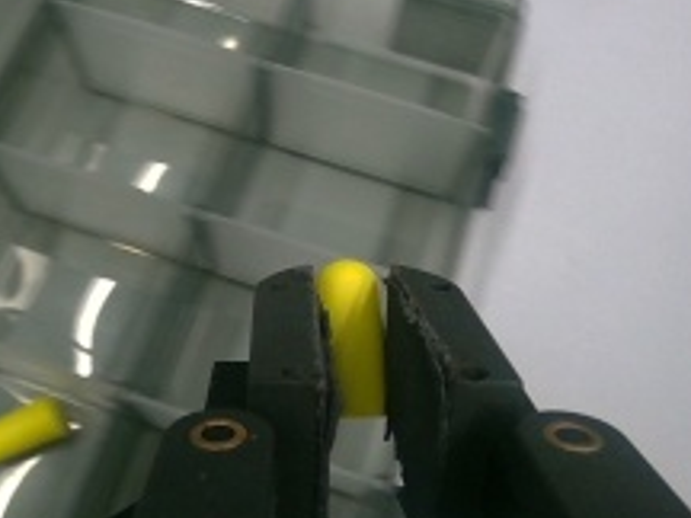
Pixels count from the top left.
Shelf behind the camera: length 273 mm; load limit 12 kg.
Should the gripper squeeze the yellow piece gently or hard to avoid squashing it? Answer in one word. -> Gently
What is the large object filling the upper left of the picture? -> It is a clear, greyish plastic box divided into compartments.
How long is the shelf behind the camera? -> 273 mm
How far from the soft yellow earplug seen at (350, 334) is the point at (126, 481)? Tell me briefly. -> My estimate is 11.9 centimeters.
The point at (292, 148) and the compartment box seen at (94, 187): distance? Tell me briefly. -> Approximately 6.9 centimeters.
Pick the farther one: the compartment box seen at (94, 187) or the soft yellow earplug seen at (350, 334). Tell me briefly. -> The compartment box is deeper.
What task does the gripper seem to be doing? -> Sorting small yellow pieces
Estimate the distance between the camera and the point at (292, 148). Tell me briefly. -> 22.5 centimeters or so.
